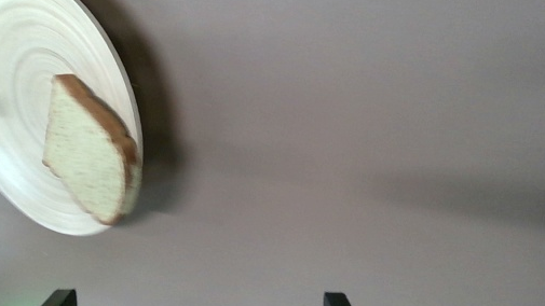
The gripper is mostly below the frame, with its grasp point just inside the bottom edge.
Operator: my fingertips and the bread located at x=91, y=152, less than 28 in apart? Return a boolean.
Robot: true
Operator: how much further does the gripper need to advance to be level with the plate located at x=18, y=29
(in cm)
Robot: The plate located at x=18, y=29 is 30.3 cm ahead.
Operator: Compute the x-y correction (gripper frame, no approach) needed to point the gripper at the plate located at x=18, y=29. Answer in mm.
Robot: It's 214 mm to the left and 155 mm up in the gripper's frame.
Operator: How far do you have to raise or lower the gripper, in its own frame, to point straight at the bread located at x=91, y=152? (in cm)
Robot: It's 2.7 cm up.
